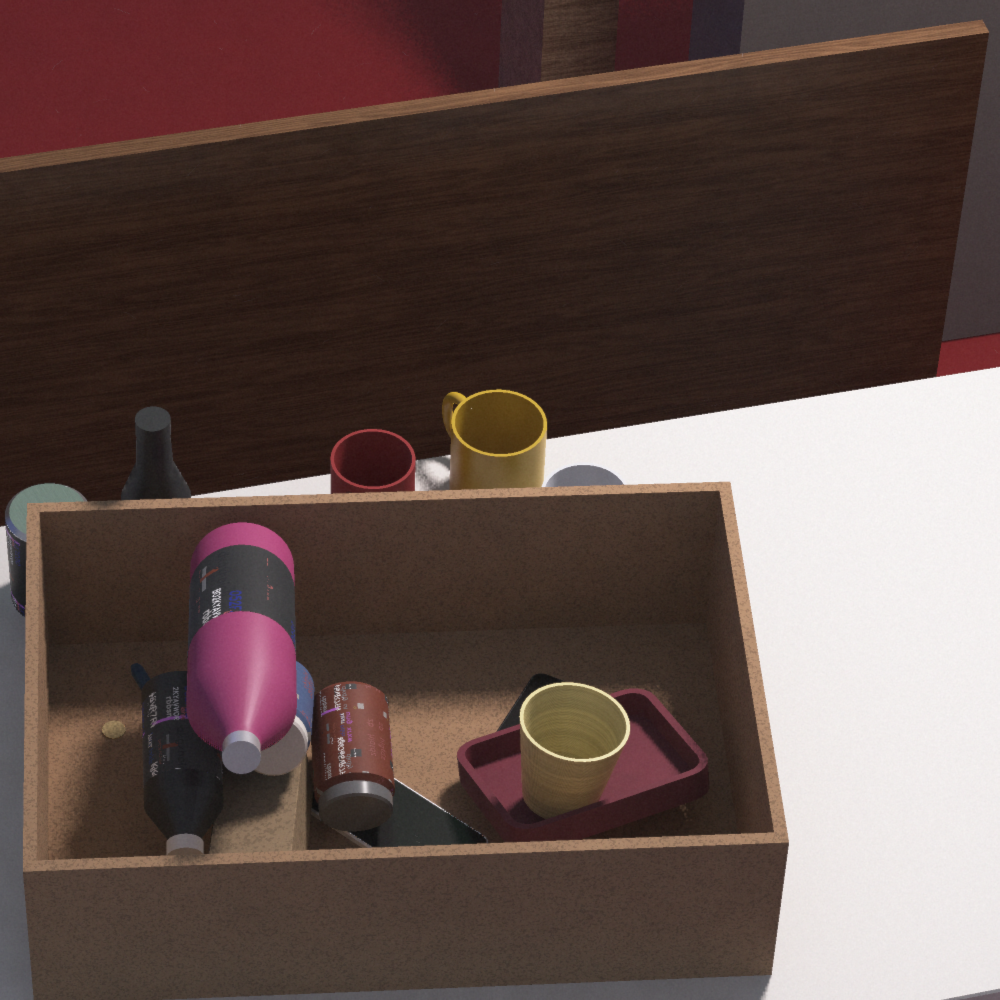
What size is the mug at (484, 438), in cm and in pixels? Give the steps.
Physical size ≈ 8.4 cm
Edge pixels: (451, 440), (545, 437)
Size in the image = √((545 − 451)² + (440 − 437)²) = 94 px
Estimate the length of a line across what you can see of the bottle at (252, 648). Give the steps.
Physical size ≈ 8.6 cm
Edge pixels: (188, 648), (295, 648)
Size in the image = 295 − 188 = 107 px
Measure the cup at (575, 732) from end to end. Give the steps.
Physical size ≈ 10.5 cm
Edge pixels: (575, 683), (575, 809)
Size in the image = 809 − 683 = 126 px
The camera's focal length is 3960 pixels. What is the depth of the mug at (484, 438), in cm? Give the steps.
Distance from the camera = focal length × physical size / size in the image = 3960 × 8.4 / 94 = 353.9 cm
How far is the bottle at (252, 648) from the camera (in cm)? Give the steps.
Distance from the camera = focal length × physical size / size in the image = 3960 × 8.6 / 107 = 318.3 cm
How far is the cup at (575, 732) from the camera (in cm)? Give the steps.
Distance from the camera = focal length × physical size / size in the image = 3960 × 10.5 / 126 = 330.0 cm
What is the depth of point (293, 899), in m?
3.121
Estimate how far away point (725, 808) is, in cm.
335.6
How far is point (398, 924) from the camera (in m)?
3.153
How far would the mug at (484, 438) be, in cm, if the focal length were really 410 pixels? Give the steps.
Distance from the camera = focal length × physical size / size in the image = 410 × 8.4 / 94 = 36.6 cm
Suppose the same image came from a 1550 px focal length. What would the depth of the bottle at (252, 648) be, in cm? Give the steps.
Distance from the camera = focal length × physical size / size in the image = 1550 × 8.6 / 107 = 124.6 cm
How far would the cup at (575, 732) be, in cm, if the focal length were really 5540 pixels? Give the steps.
Distance from the camera = focal length × physical size / size in the image = 5540 × 10.5 / 126 = 461.7 cm
